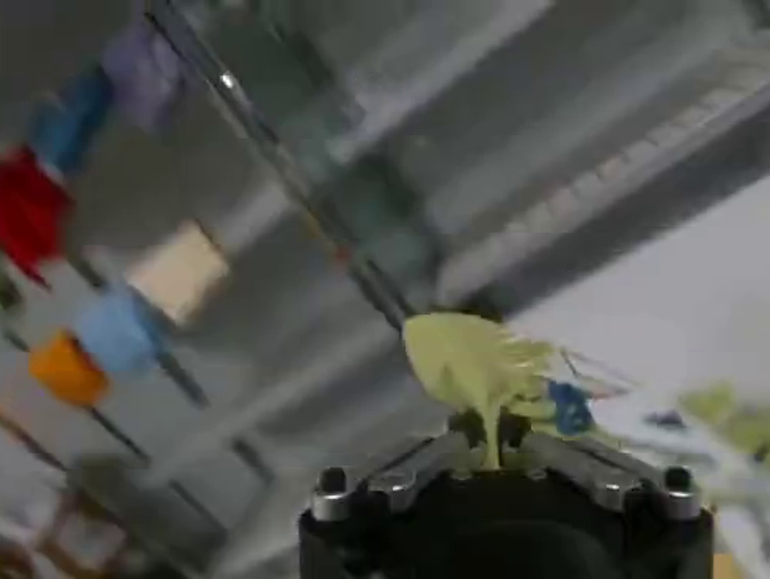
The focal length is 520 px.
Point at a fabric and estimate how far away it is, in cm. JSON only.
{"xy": [63, 368], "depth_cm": 126.5}
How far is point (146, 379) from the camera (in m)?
1.703
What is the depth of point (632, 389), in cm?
42.9
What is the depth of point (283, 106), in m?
1.004
